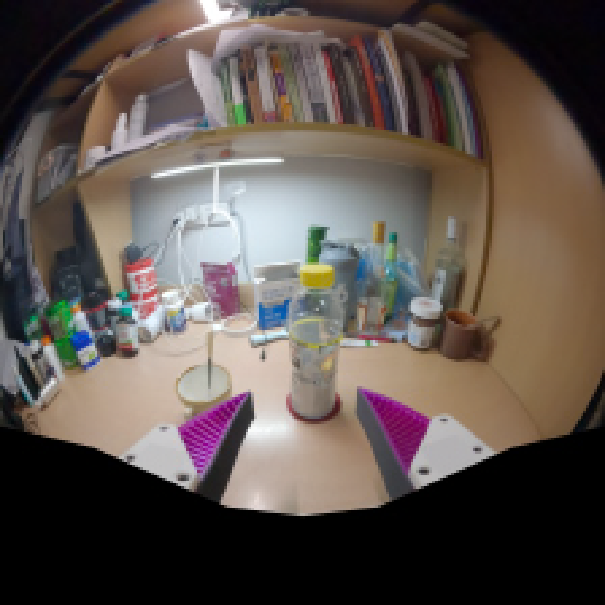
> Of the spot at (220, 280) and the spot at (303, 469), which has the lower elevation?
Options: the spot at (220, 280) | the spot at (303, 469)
the spot at (303, 469)
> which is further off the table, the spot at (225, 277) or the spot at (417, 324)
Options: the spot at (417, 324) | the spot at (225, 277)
the spot at (225, 277)
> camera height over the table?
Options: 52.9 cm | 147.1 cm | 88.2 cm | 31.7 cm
31.7 cm
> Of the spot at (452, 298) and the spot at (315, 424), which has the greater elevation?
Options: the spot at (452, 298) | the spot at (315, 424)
the spot at (452, 298)
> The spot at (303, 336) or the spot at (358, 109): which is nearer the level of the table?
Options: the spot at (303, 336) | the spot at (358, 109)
the spot at (303, 336)
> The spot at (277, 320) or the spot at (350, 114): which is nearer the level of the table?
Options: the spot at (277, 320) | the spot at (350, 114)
the spot at (277, 320)
